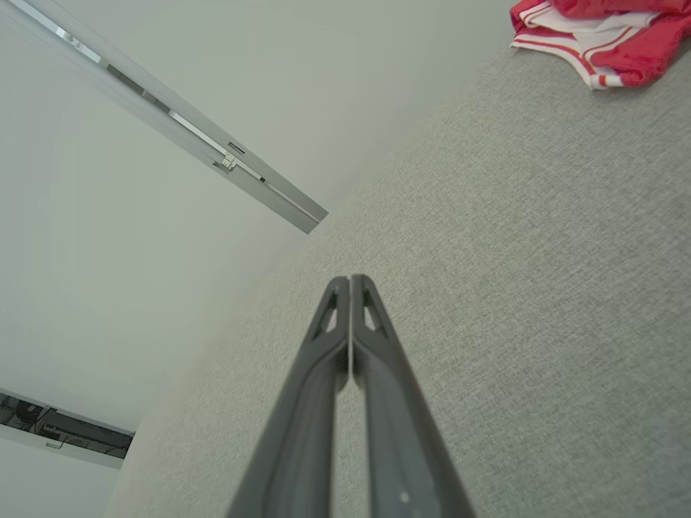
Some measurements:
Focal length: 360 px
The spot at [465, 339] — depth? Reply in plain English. The spot at [465, 339] lies at roughly 201mm from the camera.
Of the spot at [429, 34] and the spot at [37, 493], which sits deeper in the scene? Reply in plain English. For the spot at [429, 34] versus the spot at [37, 493], the deeper object is the spot at [37, 493].
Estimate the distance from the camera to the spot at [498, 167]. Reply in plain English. The distance from the camera to the spot at [498, 167] is 254mm.
